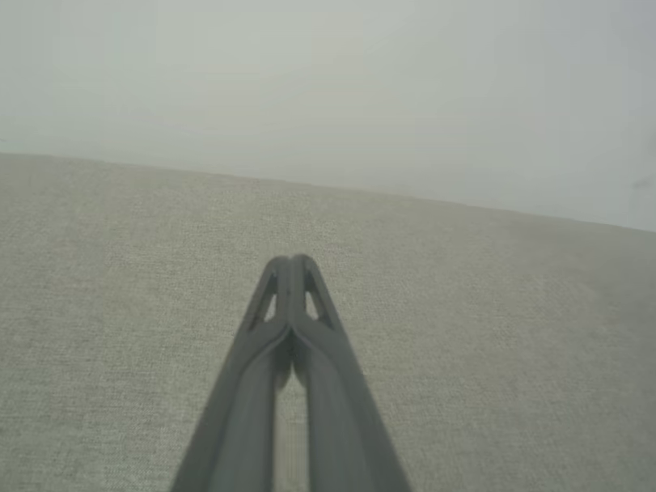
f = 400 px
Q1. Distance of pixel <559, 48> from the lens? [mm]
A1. Close to 613mm.

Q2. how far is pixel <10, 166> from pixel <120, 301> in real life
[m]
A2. roughly 0.261m

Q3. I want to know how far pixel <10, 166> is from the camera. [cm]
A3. Pixel <10, 166> sits about 38.1cm away.

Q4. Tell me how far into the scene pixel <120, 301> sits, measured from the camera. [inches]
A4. About 9.8in.

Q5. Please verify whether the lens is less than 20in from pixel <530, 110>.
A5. no

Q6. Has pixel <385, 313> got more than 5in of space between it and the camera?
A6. yes

